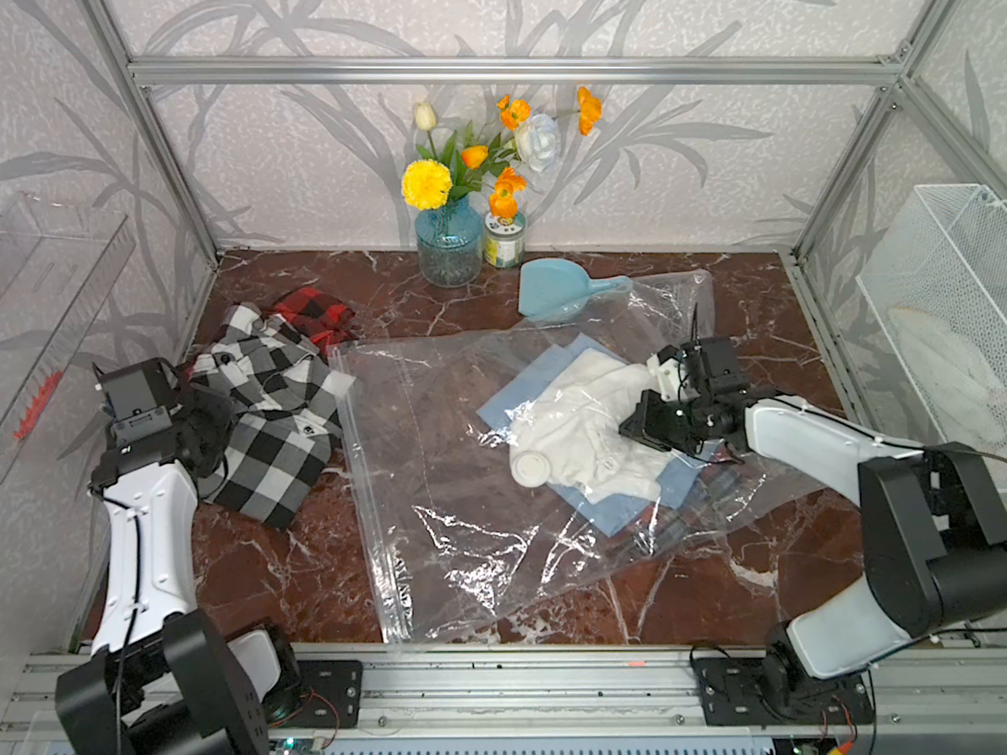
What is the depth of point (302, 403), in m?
0.906
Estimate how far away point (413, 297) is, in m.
1.163
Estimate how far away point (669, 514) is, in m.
0.867
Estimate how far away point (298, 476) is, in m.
0.905
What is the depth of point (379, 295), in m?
1.170
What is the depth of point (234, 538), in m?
0.881
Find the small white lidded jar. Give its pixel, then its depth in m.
(503, 249), 1.175 m
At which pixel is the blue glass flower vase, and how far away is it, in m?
(451, 254), 1.100 m
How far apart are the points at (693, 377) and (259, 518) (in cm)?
62.5
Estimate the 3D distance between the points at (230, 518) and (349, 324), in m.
0.371
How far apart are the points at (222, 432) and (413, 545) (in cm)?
30.7
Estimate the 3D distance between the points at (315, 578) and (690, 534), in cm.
51.8
